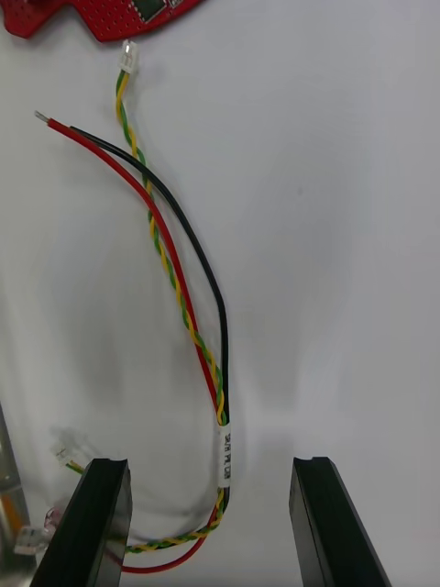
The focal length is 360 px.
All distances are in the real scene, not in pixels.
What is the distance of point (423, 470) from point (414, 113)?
0.380 ft

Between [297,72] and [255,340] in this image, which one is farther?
[255,340]

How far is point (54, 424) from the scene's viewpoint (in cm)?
12.5

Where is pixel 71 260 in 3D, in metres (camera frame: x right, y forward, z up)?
(-0.041, 0.106, 0.010)

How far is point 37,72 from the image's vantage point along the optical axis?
0.297 feet

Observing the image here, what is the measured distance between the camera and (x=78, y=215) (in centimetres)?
10.2

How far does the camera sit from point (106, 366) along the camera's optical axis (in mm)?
117

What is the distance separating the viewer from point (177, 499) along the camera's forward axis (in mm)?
133

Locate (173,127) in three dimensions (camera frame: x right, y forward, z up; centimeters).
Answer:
(-1.0, 9.4, 4.3)

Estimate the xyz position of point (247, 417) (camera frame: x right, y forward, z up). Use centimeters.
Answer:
(1.2, 12.1, -4.2)

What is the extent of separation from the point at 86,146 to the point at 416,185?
0.290ft

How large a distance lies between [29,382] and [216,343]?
0.06m

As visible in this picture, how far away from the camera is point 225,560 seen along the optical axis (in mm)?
143

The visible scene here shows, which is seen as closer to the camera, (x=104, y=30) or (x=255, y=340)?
(x=104, y=30)

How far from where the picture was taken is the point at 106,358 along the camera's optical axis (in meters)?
0.12

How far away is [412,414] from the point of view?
118 millimetres

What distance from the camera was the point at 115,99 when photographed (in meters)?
0.09

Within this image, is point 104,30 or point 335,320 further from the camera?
point 335,320

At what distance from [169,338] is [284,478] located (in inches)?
2.63

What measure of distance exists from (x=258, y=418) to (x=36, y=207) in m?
0.09

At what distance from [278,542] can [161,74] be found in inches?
6.43
